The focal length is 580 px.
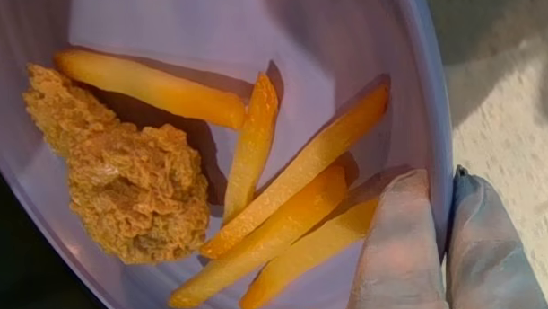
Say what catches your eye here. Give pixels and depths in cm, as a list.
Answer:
- fries (287,205): 16.8 cm

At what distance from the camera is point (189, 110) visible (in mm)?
192

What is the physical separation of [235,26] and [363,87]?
0.047 meters

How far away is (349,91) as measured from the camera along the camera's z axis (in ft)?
0.502

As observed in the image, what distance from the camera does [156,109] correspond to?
208mm

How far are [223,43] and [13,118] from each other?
9.4cm

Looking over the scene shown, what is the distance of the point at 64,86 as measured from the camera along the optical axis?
0.698 ft

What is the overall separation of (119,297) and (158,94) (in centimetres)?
8.0

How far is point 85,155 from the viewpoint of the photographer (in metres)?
0.200

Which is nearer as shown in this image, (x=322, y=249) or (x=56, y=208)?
(x=322, y=249)

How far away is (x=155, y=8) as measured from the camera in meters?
0.193

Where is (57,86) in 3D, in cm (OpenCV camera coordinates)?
(-7.0, -2.2, 21.3)

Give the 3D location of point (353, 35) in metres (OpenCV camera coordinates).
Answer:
(0.020, -0.029, 0.145)

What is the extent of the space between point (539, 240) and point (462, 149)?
5.0 centimetres

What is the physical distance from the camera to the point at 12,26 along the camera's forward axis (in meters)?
0.222

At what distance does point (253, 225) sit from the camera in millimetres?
179
